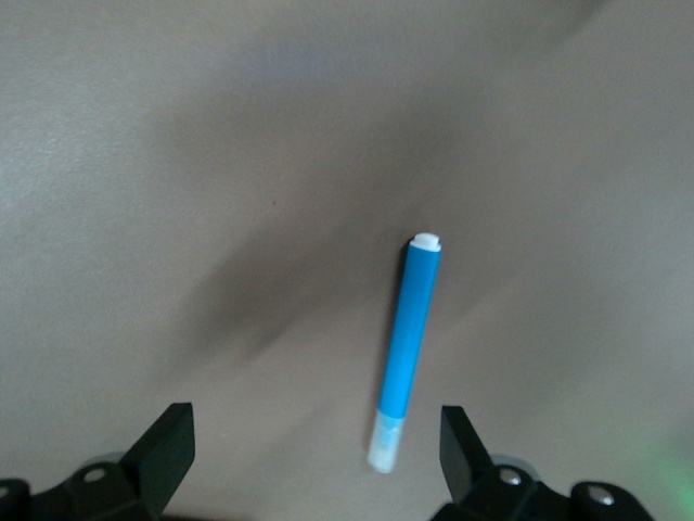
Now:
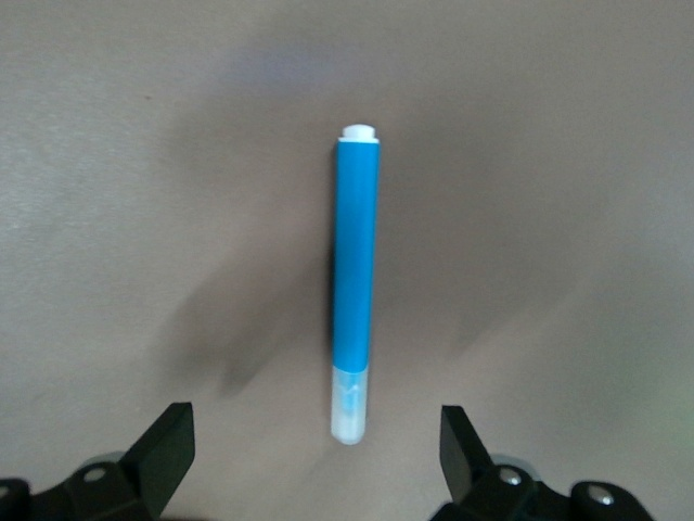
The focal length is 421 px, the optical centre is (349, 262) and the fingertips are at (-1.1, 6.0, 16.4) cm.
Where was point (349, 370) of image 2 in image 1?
[391, 416]
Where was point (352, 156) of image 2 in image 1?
[421, 260]
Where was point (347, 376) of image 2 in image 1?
[389, 420]
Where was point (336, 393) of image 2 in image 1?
[377, 431]
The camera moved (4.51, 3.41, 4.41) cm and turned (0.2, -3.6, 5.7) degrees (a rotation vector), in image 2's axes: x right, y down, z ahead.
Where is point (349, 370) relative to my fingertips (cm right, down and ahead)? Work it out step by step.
Same point in image 1: (391, 416)
Lens distortion: small
With the camera's turn undone = (391, 416) rotated by (-0.2, 3.6, -5.7) degrees = (433, 413)
Disparity in x = 433 - 349 = 84 px
Pixels from centre = 433 - 349 = 84 px
Depth = (focal length · move right - pixels from centre · move ahead) / disparity = (421 · 4.51 - 84 · 4.41) / 84 = (1898.71 - 370.44) / 84 = 1528.27 / 84 = 18.2 cm
Right of the camera = (x - centre x) · depth / focal length = (349 - 349) · 18.2 / 421 = 0.0 cm
Down from the camera = (y - centre y) · depth / focal length = (370 - 262) · 18.2 / 421 = 4.7 cm
From the fingertips = (right, down, depth) - fingertips = (0.0, 4.7, 18.2) - (-1.1, 6.0, 16.4) = (1.1, -1.3, 1.8) cm
Would closing now pinch that exact spot? no
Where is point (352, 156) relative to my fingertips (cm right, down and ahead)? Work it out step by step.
Same point in image 1: (421, 260)
Lens distortion: small
With the camera's turn undone = (421, 260) rotated by (-0.2, 3.6, -5.7) degrees = (448, 253)
Disparity in y = 253 - 156 = 97 px
Pixels from centre = 253 - 262 = -9 px
Depth = (focal length · move down - pixels from centre · move ahead) / disparity = (421 · 3.41 - (-9) · 4.41) / 97 = (1435.61 - (-39.69)) / 97 = 1475.3 / 97 = 15.2 cm
Right of the camera = (x - centre x) · depth / focal length = (352 - 349) · 15.2 / 421 = 0.1 cm
Down from the camera = (y - centre y) · depth / focal length = (156 - 262) · 15.2 / 421 = -3.8 cm
From the fingertips = (right, down, depth) - fingertips = (0.1, -3.8, 15.2) - (-1.1, 6.0, 16.4) = (1.2, -9.8, -1.2) cm
Would closing now pinch that exact spot? no
